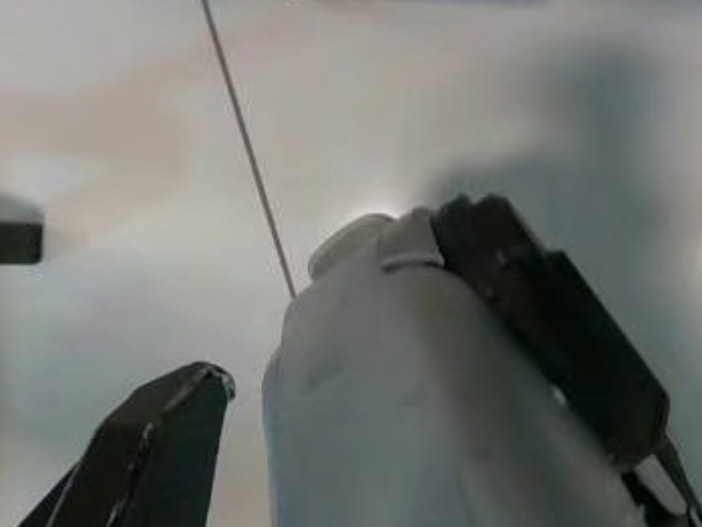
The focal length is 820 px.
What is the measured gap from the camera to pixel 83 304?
56.0cm

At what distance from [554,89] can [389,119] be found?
0.105m

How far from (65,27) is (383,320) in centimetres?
45.0

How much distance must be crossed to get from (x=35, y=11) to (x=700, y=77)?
42.8 cm

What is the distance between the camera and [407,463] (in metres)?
0.131

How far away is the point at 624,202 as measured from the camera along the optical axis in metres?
0.507

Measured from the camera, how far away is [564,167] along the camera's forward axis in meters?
0.511

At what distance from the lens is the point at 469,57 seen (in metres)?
0.513

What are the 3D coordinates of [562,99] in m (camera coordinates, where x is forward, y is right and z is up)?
(0.509, 0.132, 0.102)

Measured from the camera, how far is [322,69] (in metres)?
0.528

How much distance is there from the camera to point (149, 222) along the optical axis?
551 mm

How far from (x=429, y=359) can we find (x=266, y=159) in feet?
1.298

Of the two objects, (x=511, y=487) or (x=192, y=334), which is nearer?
(x=511, y=487)

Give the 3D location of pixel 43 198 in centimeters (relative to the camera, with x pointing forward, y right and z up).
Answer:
(56.2, -20.3, 4.3)

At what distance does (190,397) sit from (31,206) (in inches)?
19.89

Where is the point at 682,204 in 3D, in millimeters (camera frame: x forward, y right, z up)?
(502, 209, 38)

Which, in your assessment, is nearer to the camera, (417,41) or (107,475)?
(107,475)

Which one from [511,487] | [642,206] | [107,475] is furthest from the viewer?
[642,206]

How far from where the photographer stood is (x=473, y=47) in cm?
51.3

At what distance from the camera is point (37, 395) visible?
56.6cm

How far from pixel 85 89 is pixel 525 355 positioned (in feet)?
1.467

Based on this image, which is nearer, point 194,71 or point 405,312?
point 405,312

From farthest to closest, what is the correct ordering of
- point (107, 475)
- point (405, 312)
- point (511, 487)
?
point (405, 312) → point (511, 487) → point (107, 475)
